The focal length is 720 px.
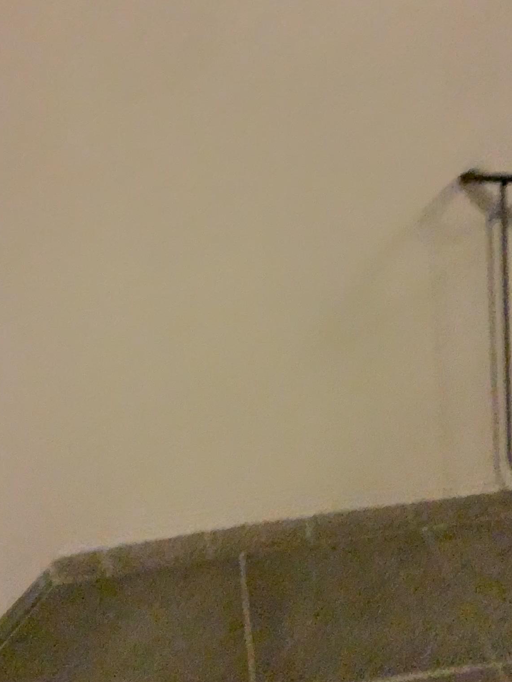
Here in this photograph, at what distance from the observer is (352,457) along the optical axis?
2.15 meters

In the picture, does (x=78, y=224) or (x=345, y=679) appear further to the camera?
(x=78, y=224)

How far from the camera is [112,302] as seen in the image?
6.37 ft

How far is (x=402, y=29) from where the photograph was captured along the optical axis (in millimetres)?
1764

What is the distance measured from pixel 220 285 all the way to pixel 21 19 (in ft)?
2.71

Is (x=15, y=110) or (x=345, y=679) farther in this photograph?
(x=15, y=110)

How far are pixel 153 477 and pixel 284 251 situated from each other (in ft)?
2.54

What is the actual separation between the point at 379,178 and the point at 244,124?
0.38 m

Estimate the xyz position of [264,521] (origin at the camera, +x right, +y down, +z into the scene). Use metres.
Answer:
(0.02, 0.55, 2.20)

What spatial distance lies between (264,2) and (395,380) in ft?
3.52

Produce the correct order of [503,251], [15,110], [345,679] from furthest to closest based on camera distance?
[503,251], [15,110], [345,679]

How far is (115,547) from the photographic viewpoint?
7.13 feet

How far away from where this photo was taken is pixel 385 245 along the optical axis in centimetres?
194

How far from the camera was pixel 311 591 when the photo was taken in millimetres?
1935

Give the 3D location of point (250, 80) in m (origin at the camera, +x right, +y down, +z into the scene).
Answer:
(-0.01, -0.66, 1.78)

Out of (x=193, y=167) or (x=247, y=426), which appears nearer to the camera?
(x=193, y=167)

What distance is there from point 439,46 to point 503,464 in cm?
121

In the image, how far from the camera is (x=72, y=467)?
2.09m

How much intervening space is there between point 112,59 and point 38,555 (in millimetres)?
1375

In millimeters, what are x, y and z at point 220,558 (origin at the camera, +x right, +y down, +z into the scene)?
(-104, 635, 2121)

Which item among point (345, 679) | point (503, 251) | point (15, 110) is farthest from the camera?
point (503, 251)

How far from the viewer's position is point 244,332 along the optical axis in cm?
200

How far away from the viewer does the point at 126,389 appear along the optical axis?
6.67ft
